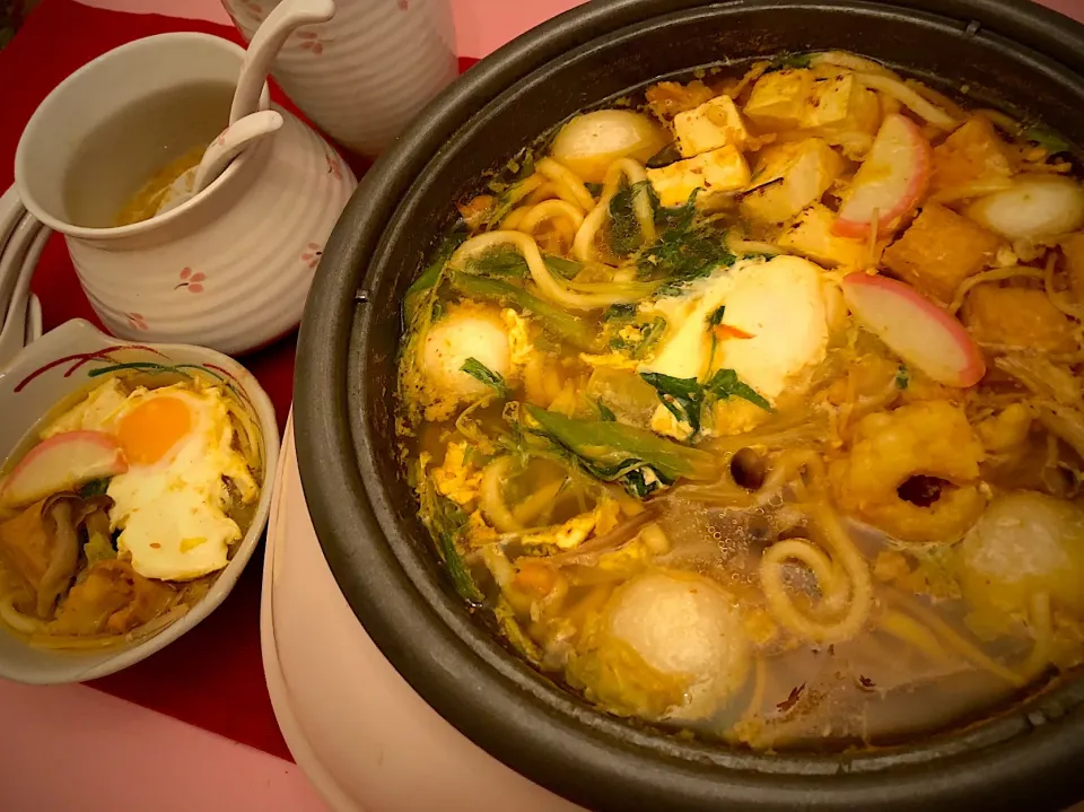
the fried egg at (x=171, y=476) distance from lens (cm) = 50
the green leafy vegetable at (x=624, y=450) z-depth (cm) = 44
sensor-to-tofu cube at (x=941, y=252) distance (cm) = 44
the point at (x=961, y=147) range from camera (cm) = 46
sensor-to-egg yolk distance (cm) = 51
